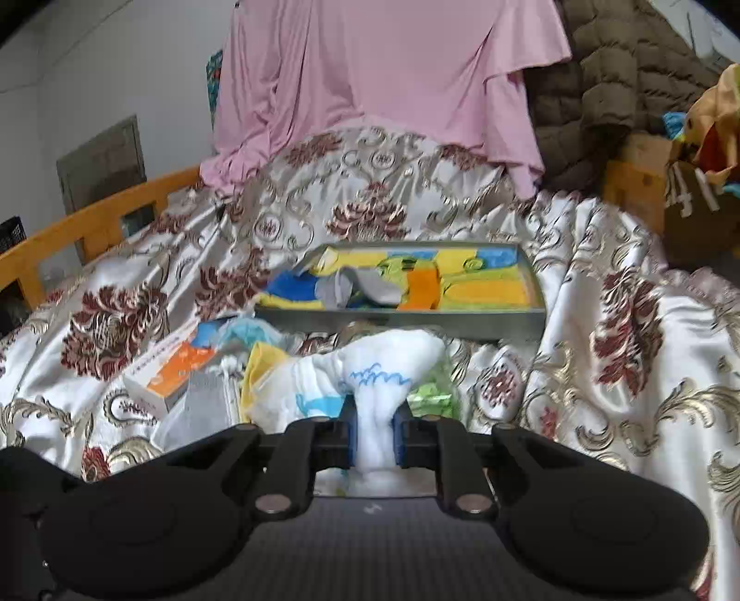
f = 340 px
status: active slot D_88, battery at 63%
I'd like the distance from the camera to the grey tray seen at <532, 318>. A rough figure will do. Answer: Around 13 inches
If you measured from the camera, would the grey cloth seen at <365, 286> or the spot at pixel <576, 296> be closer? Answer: The spot at pixel <576, 296>
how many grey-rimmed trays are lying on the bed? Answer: just one
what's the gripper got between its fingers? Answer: it's holding a white cloth-like item with a blue squiggly pattern on it.
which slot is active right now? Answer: slot D_88
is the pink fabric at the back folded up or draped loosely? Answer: it's draped loosely over the back of the bed.
